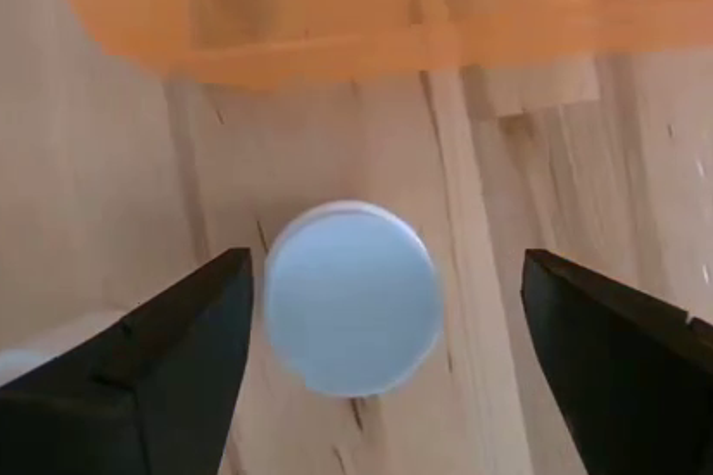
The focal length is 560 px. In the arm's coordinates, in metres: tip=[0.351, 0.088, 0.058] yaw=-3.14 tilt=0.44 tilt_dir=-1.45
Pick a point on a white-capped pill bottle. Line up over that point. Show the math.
White-capped pill bottle: at (354, 299)
Going straight down, the gripper lands at: (398, 269)
Gap right in the picture ~ -0.009 m
Gap up in the picture ~ -0.006 m
Picture right, in the arm's axes = (cos(yaw), sin(yaw)) = (cos(-3.14), sin(-3.14)) = (-1.000, -0.002)
Picture up, in the arm's axes = (-sin(yaw), cos(yaw)) = (0.002, -1.000)
Move = gap right * picture right + gap up * picture up = -0.009 * (-1.000, -0.002) + (-0.006) * (0.002, -1.000) = (0.009, 0.006) m
Goal = tip + move = (0.351, 0.088) + (0.009, 0.006) = (0.360, 0.094) m
Length of the move = sqrt(0.009**2 + 0.006**2) = 0.011 m
Lined up before the move (within 0.02 m)? 0.011 < 0.02, so yes
